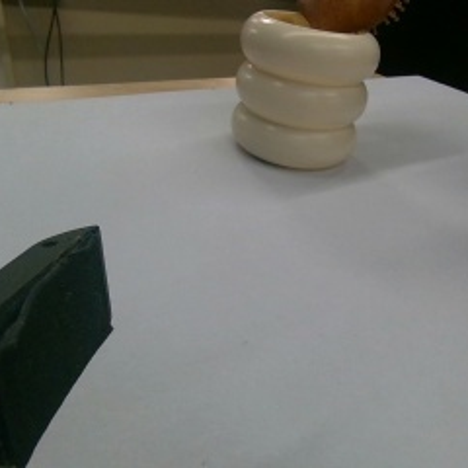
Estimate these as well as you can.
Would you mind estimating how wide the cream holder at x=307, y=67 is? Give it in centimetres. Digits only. 9.9
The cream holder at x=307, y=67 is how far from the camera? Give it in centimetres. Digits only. 28.4
